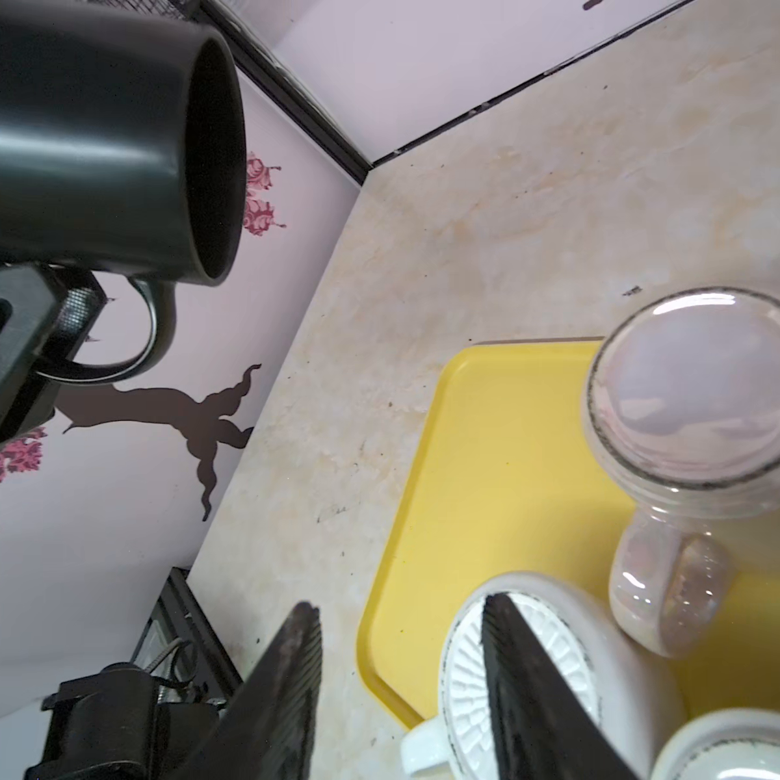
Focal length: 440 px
Question: Would 'it's to the left of the handle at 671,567' be a correct hint for locating the black mug at 34,131 in this photo?
[a] no [b] yes
Answer: b

Question: Is there more horizontal room between the handle and the left edge of the photo than between it and the right edge?
[a] yes [b] no
Answer: a

Question: Turn the image a quarter turn anticlockwise: which of the white mug at 727,380 or the handle is then nearer the right-hand edge?
[a] the white mug [b] the handle
Answer: b

Question: If the black mug at 34,131 tows the white mug at 727,380 behind it, which way is the pair heading in the image, right or left?
[a] right [b] left
Answer: b

Question: To make more packing room between the gripper and the white mug at 727,380, which direction should the white mug at 727,380 be pushed, as seen from the camera, right or left?
[a] right [b] left
Answer: a

